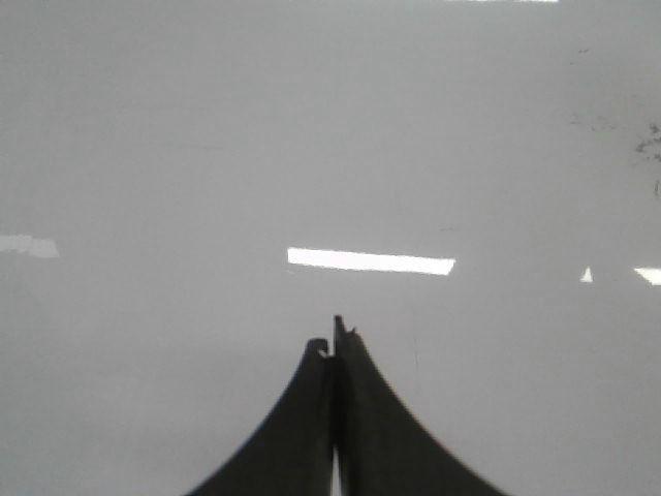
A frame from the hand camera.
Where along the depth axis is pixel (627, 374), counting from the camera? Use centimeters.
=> Its depth is about 36.3 cm.
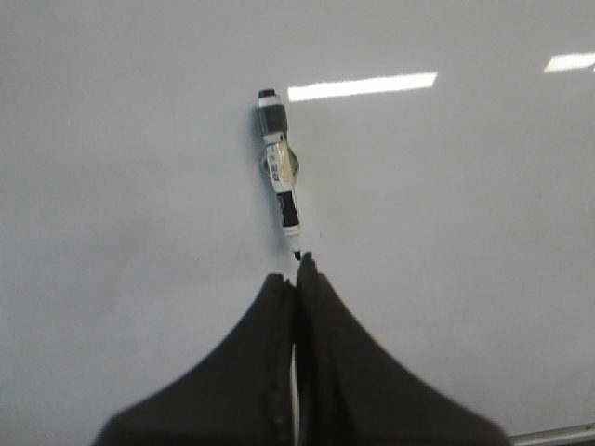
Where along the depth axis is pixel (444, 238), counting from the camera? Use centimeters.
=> Its depth is about 39.7 cm.
